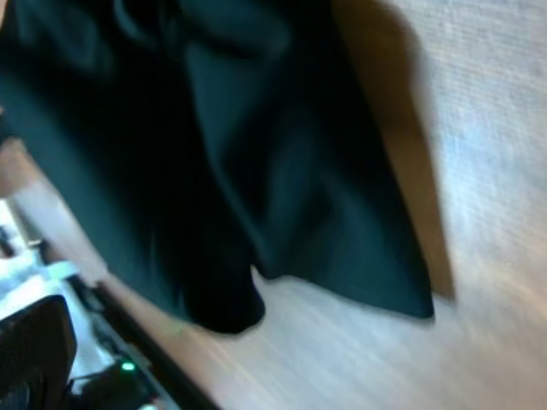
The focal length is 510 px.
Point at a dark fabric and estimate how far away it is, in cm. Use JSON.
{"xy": [173, 83], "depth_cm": 19.1}
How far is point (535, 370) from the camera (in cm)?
17.9
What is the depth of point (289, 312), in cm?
29.9
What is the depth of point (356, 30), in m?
0.173
